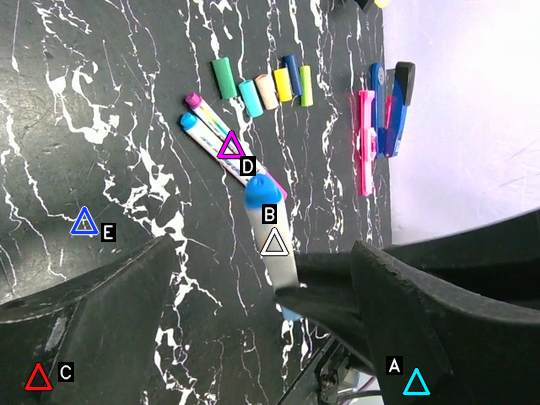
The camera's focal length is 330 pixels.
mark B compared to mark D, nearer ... mark B
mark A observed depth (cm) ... 8.3
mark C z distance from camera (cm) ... 6.3
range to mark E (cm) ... 18.8
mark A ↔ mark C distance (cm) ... 8.5
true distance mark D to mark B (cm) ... 15.8
